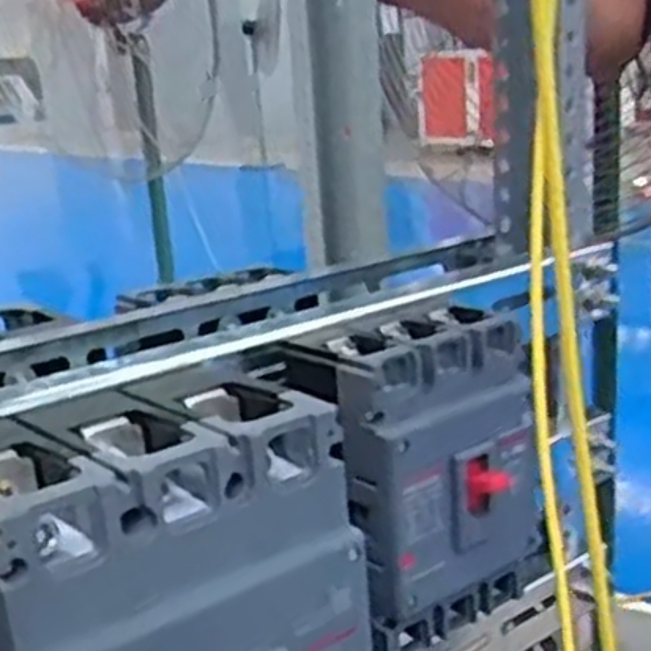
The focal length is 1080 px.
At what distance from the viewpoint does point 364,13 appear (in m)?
0.869

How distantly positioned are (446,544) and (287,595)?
128 millimetres

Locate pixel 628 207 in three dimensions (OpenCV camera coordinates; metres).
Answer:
(0.405, -0.157, 1.447)

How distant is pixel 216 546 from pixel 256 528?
1.9cm

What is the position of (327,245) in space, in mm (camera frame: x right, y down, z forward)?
(2, -68, 952)

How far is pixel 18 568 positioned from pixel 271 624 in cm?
10.7

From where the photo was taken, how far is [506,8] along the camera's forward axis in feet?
2.330

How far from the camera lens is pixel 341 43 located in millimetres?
905

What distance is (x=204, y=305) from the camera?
0.636 meters

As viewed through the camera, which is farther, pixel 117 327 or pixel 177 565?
pixel 117 327

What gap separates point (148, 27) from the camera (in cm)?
237.1

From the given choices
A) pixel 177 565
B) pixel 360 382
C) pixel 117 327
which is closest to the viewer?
pixel 177 565

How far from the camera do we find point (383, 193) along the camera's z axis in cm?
89.6

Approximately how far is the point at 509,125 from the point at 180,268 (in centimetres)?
193.5

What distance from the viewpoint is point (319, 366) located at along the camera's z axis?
528 mm

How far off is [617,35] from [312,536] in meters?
0.776

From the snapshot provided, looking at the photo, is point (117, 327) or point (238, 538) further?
point (117, 327)

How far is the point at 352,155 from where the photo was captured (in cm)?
91.9

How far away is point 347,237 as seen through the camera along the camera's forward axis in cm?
94.0

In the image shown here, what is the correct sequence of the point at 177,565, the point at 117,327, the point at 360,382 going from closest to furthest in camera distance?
the point at 177,565 < the point at 360,382 < the point at 117,327

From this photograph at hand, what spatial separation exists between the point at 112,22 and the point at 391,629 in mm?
1986

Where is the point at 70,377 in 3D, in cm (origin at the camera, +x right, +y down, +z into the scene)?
(-11.4, 2.4, 49.9)
